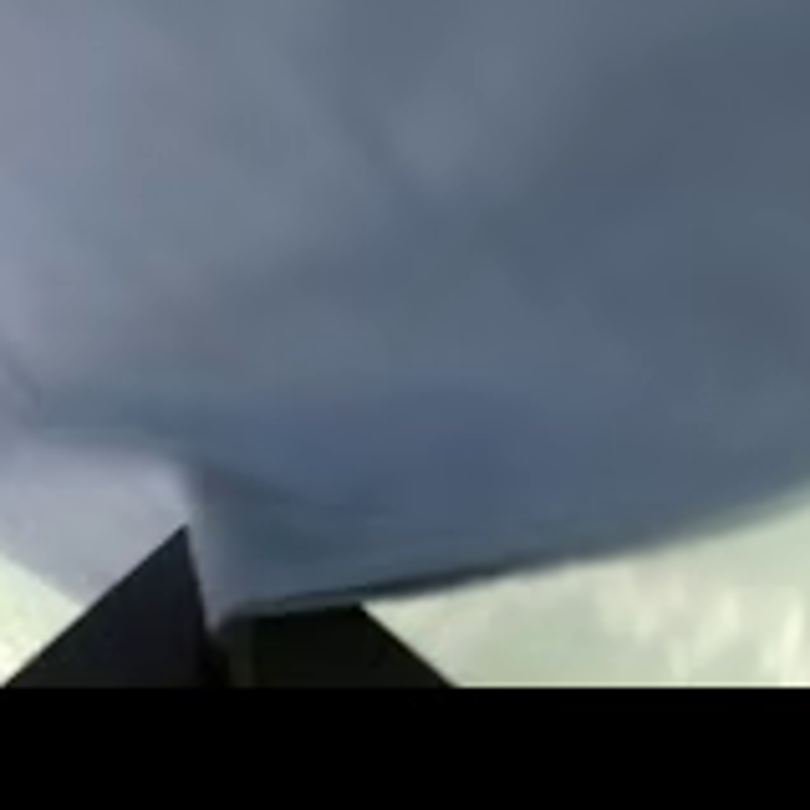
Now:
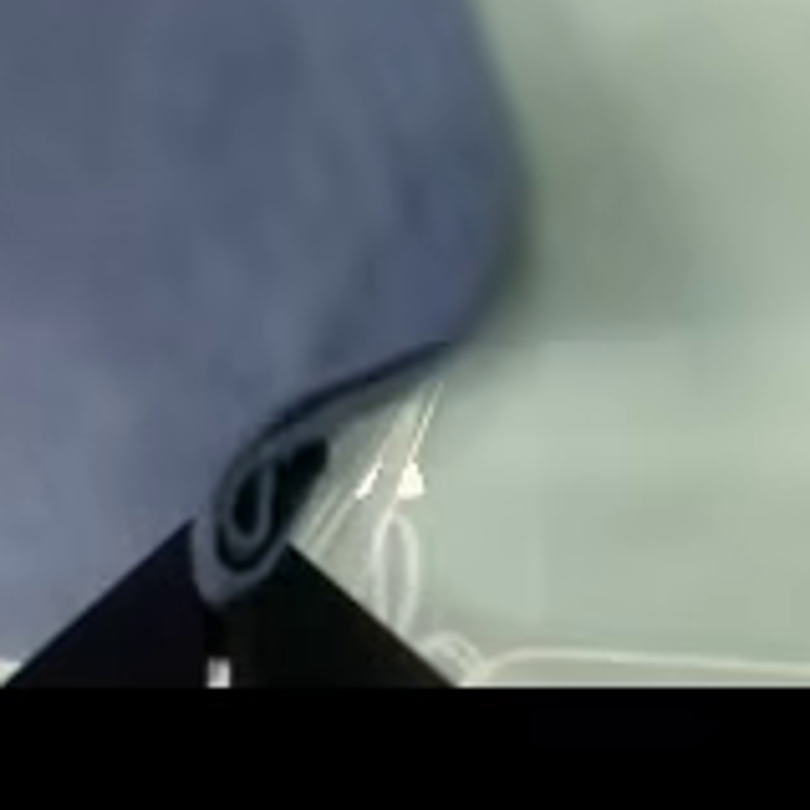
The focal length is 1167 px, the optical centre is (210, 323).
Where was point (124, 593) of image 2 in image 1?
on the gripper
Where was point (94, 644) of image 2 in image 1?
on the gripper
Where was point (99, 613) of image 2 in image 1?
on the gripper
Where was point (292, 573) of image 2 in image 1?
on the gripper
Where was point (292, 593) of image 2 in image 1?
on the gripper
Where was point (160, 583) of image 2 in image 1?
on the gripper
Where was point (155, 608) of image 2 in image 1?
on the gripper
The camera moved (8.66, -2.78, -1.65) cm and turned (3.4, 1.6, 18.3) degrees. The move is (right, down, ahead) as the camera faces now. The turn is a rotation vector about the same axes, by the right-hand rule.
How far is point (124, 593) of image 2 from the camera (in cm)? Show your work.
Match in image 1: it moves with the camera, so can't triangulate
Depth by eye ≈ 15.7 cm
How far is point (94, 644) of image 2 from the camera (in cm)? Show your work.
Match in image 1: it moves with the camera, so can't triangulate
Depth by eye ≈ 14.1 cm
